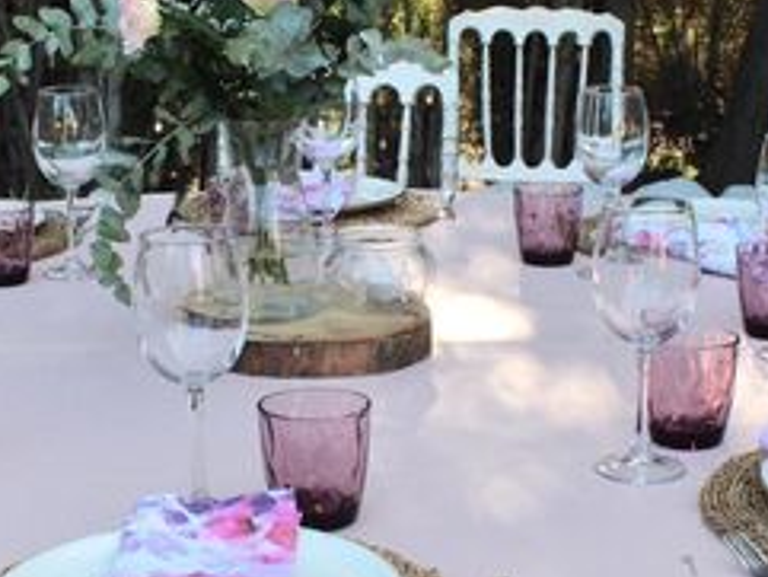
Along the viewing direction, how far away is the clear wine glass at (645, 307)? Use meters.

Maybe 1.990 m.

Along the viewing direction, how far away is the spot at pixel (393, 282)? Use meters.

Maybe 2.462 m.

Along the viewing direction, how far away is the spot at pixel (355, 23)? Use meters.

Maybe 2.423 m.

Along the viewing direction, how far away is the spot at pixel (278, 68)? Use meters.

Maybe 2.351 m.

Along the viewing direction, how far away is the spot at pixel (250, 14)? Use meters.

Maybe 2.372 m.

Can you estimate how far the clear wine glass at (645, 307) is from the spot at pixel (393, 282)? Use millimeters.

504 mm or so.

